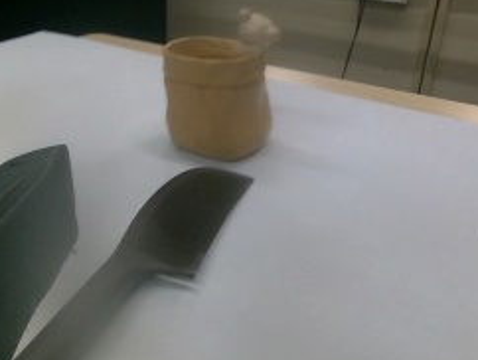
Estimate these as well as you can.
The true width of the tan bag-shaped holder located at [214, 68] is 7.4 cm.
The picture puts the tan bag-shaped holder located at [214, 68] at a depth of 29.6 cm.
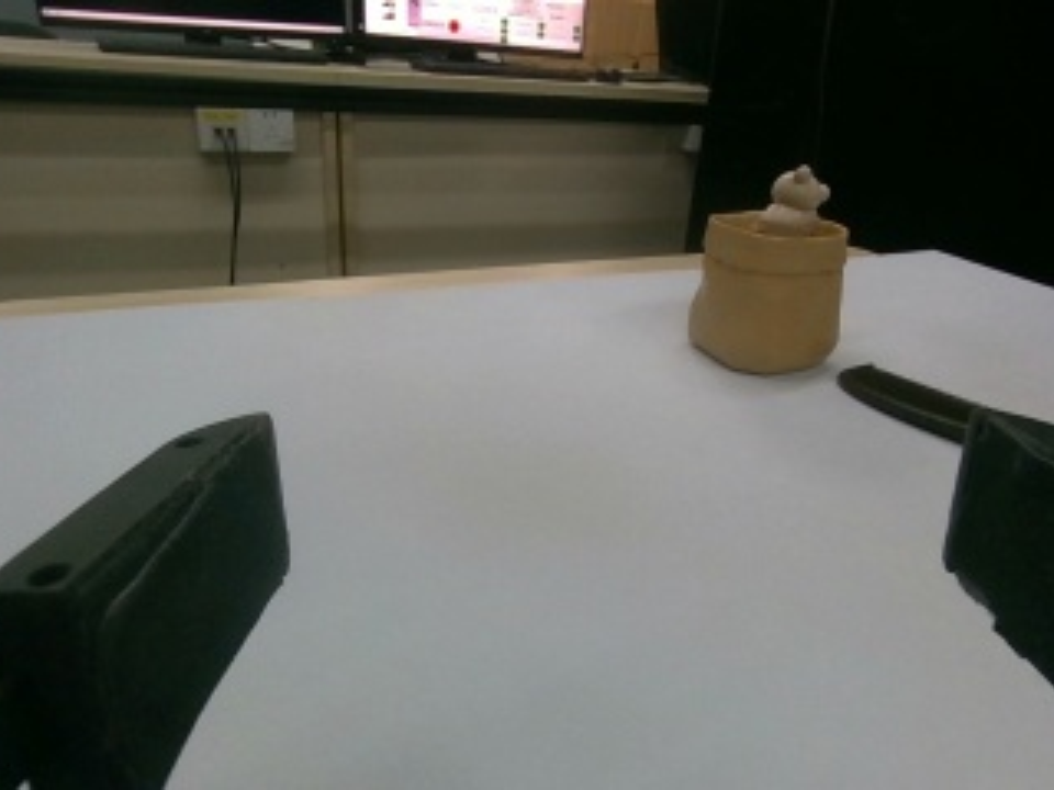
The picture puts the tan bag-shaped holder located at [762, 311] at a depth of 38.2 cm.
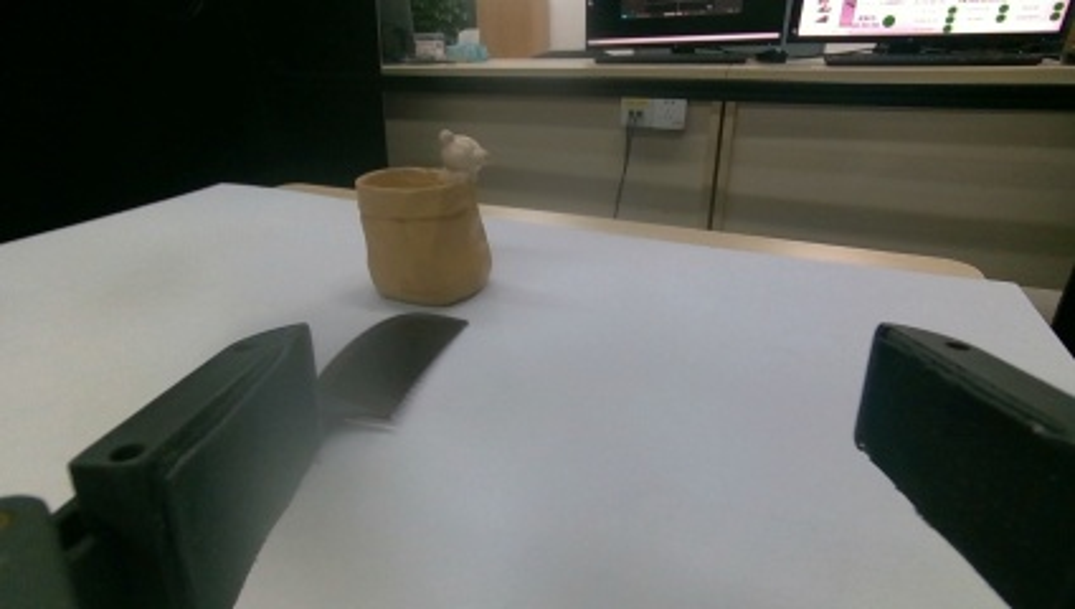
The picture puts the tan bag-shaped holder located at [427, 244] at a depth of 34.4 cm.
